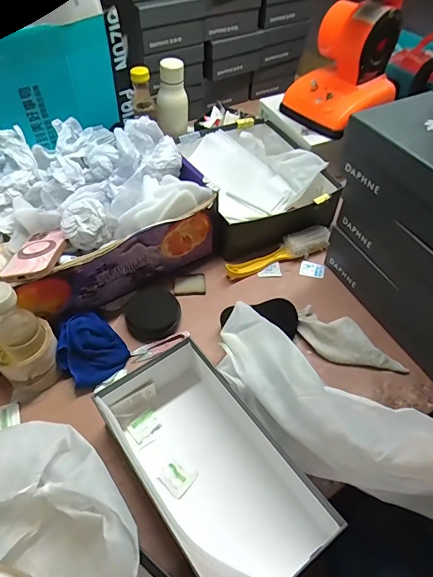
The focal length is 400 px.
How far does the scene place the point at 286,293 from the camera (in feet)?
2.380

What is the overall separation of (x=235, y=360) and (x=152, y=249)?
23.8 cm

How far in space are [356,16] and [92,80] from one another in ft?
1.643

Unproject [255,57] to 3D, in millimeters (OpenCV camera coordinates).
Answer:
(102, -602, 1054)

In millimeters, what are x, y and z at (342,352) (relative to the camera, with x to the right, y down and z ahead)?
(201, 103, 646)

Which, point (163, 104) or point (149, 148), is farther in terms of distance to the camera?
point (163, 104)

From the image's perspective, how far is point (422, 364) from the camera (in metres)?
0.644

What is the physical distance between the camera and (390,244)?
60.5cm

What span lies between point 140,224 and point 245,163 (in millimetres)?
343

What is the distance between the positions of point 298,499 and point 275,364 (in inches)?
6.80

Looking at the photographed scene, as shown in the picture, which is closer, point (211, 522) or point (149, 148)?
point (211, 522)

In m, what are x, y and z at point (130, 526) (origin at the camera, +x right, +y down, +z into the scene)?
(-0.093, 0.258, 0.431)

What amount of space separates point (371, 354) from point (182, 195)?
1.280ft

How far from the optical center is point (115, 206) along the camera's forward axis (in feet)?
2.104

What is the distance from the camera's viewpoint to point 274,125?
91.2 cm

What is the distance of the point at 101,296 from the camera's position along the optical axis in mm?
677

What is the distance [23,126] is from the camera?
687mm

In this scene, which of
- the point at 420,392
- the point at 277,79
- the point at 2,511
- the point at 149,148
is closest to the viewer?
the point at 2,511

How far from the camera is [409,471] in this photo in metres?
0.408

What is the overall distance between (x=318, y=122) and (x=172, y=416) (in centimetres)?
66.4

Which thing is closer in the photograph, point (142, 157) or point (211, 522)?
point (211, 522)

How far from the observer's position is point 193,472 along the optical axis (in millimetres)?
537

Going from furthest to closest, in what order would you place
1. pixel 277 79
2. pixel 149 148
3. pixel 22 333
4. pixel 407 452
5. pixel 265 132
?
pixel 277 79
pixel 265 132
pixel 149 148
pixel 22 333
pixel 407 452
